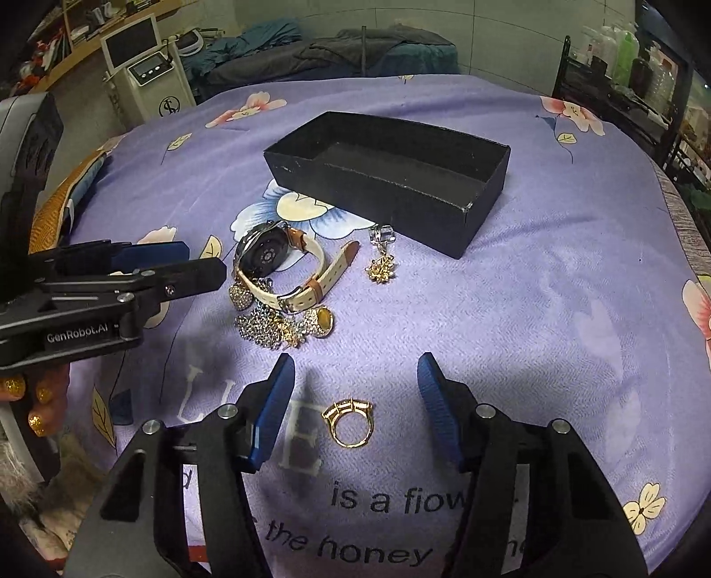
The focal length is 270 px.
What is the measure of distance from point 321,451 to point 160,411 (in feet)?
0.377

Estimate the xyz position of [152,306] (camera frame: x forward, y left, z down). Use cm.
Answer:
(8.9, 8.2, 0.8)

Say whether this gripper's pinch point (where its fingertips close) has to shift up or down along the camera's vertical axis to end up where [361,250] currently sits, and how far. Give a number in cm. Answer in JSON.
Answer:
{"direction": "up", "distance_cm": 6.2}

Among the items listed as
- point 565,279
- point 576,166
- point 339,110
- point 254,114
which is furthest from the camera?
point 254,114

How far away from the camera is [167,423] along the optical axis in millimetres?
129

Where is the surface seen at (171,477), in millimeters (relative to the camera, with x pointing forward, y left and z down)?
(50, 52, 54)

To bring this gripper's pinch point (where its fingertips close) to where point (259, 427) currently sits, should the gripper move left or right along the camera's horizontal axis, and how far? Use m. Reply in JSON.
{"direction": "left", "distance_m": 0.030}

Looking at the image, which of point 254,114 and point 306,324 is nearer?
point 306,324

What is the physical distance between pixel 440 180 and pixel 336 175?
93mm

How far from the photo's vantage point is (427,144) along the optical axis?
21.4cm

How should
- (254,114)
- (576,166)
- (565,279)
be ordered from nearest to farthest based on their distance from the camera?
(565,279) < (576,166) < (254,114)

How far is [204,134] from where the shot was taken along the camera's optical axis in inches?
13.75

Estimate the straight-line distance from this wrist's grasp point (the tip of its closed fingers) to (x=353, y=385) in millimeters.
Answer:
15

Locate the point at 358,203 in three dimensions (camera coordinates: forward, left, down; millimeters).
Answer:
(196, -3, -62)

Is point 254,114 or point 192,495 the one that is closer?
point 192,495

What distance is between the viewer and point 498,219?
0.589 feet

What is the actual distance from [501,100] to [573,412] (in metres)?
0.391

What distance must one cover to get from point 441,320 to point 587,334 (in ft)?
0.313

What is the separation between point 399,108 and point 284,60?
0.940 m

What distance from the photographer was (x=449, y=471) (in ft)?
0.324

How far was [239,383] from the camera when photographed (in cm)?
14.3

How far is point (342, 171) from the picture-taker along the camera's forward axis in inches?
7.08

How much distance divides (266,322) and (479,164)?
0.666 feet

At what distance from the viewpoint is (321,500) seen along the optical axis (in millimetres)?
100

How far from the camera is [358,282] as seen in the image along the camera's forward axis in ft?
0.562

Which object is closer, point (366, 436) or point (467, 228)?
point (366, 436)

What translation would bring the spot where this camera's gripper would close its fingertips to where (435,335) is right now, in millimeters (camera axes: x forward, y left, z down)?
(13, -42, -11)
